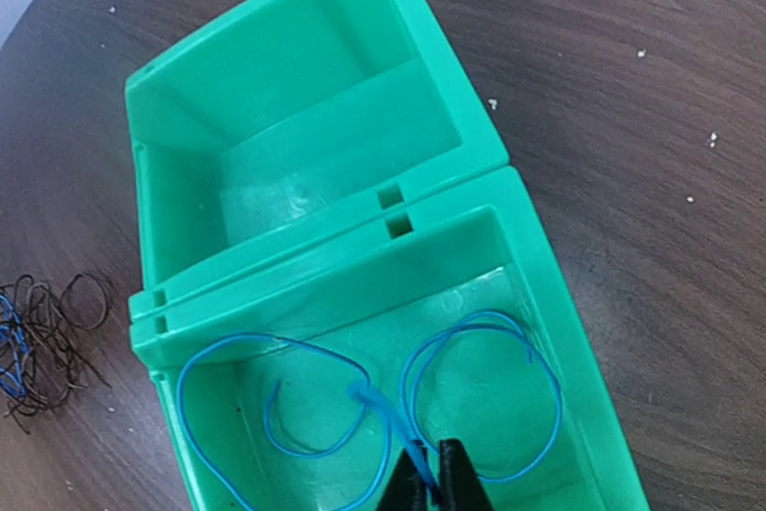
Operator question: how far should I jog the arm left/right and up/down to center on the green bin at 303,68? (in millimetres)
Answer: left: 63 mm and up: 74 mm
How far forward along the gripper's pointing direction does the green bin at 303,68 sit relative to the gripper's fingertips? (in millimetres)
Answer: 156 mm
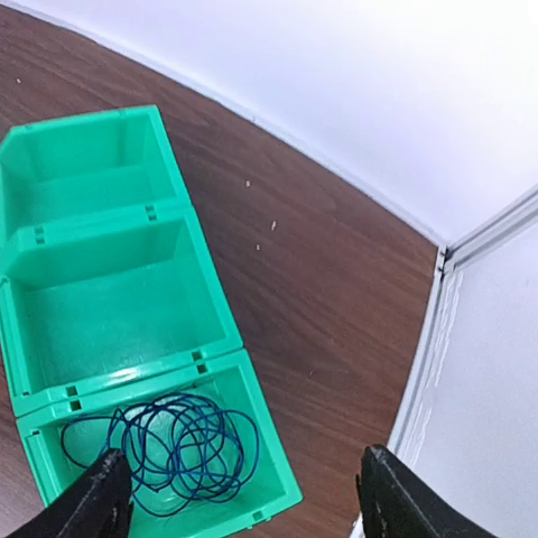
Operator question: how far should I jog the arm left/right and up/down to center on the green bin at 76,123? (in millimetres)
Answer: left: 151 mm and up: 83 mm
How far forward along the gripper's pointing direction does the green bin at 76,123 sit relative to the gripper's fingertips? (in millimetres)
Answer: 271 mm
